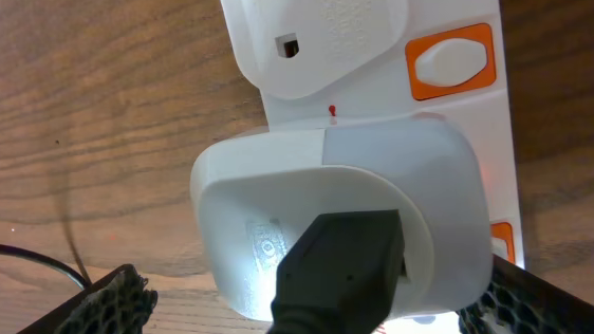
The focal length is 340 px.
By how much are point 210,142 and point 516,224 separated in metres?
0.111

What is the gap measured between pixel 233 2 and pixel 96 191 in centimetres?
13.3

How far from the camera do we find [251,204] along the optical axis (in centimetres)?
7.6

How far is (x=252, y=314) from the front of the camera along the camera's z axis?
0.295ft

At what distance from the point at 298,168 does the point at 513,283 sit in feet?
0.163

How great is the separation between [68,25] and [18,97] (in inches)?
2.22

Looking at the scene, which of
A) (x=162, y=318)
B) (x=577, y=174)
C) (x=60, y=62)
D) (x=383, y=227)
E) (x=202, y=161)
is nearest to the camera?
(x=383, y=227)

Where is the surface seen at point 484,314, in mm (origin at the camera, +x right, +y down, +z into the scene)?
(40, 32, 76)

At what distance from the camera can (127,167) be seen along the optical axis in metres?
0.162

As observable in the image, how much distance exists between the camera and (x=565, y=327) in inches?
2.37

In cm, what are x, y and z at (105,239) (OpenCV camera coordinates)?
(-10.5, 3.9, 18.3)

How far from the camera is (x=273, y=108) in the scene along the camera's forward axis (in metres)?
0.101

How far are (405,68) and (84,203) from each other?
0.577 ft

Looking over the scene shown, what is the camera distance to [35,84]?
0.541 ft

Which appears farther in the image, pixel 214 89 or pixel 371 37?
pixel 214 89

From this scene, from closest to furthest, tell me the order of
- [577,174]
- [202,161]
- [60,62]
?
[202,161] → [577,174] → [60,62]

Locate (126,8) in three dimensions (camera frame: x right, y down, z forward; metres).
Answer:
(-0.071, -0.065, 0.137)

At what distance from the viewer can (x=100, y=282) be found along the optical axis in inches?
3.04

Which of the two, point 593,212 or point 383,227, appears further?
point 593,212

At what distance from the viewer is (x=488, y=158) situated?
0.092 m

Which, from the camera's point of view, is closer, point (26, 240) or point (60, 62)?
point (60, 62)

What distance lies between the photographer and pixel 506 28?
0.100m

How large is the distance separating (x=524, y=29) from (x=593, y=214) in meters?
0.061
